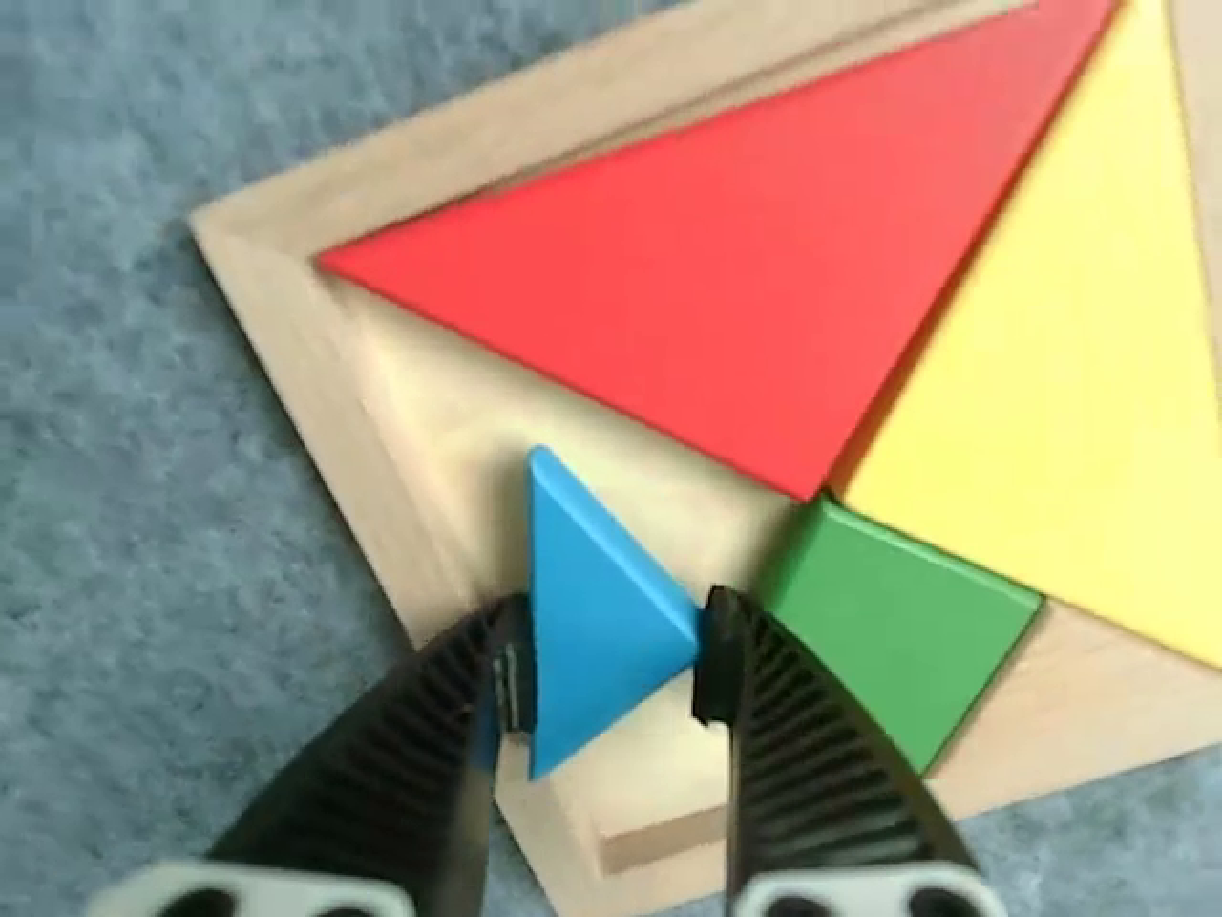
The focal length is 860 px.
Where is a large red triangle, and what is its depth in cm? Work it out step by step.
Position in the image: (745, 268)
Opposite edges: (712, 118), (831, 463)
Size in pixels = √((831 - 712)² + (463 - 118)²) = 365 px
Real size ≈ 4.4 cm
Depth = focal length · real size / size in pixels = 860 · 4.4 / 365 = 10.4 cm
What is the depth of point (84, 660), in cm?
13.2
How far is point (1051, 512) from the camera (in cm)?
11.4
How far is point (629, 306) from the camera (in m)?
0.104
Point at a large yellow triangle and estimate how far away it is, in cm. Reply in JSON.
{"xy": [1070, 383], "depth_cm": 10.8}
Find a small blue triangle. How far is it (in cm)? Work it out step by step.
Position in the image: (590, 614)
Opposite edges: (530, 612), (698, 610)
Size in pixels = √((698 - 530)² + (612 - 610)²) = 168 px
Real size ≈ 2.3 cm
Depth = focal length · real size / size in pixels = 860 · 2.3 / 168 = 11.8 cm
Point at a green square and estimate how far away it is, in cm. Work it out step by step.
Position in the image: (888, 621)
Opposite edges: (784, 546), (984, 687)
Size in pixels = √((984 - 784)² + (687 - 546)²) = 245 px
Real size ≈ 3.6 cm
Depth = focal length · real size / size in pixels = 860 · 3.6 / 245 = 12.6 cm
